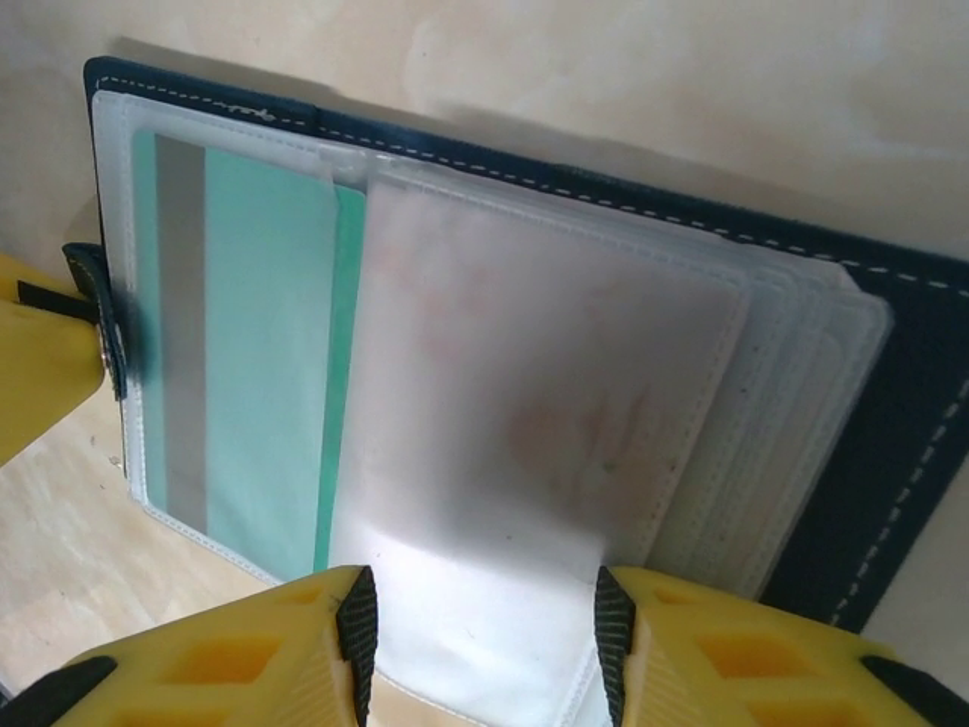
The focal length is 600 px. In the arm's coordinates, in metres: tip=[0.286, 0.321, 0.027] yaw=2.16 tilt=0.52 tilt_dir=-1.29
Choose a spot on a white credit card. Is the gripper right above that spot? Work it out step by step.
White credit card: pixel (485, 659)
Spot straight below the gripper: (513, 564)
Error right in the image ≈ -0.006 m
Error up in the image ≈ -0.024 m
Image right, in the arm's axes = (cos(yaw), sin(yaw)) = (cos(2.16), sin(2.16)) = (-0.556, 0.831)
Image up, in the arm's axes = (-sin(yaw), cos(yaw)) = (-0.831, -0.556)
Move = error right × image right + error up × image up = -0.006 × (-0.556, 0.831) + (-0.024) × (-0.831, -0.556) = (0.023, 0.008) m
New position = tip + move = (0.286, 0.321) + (0.023, 0.008) = (0.309, 0.329) m
Distance to move = √(0.023² + 0.008²) = 0.024 m
Lined up (within 0.02 m)? 0.024 ≥ 0.02, so no
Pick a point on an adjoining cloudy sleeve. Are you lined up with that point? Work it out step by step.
Adjoining cloudy sleeve: pixel (530, 380)
Spot straight below the gripper: (513, 564)
Error right in the image ≈ 0.003 m
Error up in the image ≈ 0.033 m
Image right, in the arm's axes = (cos(yaw), sin(yaw)) = (cos(2.16), sin(2.16)) = (-0.556, 0.831)
Image up, in the arm's axes = (-sin(yaw), cos(yaw)) = (-0.831, -0.556)
Move = error right × image right + error up × image up = 0.003 × (-0.556, 0.831) + 0.033 × (-0.831, -0.556) = (-0.029, -0.016) m
New position = tip + move = (0.286, 0.321) + (-0.029, -0.016) = (0.257, 0.305) m
Distance to move = √((-0.029)² + (-0.016)²) = 0.033 m
Lined up (within 0.02 m)? 0.033 ≥ 0.02, so no
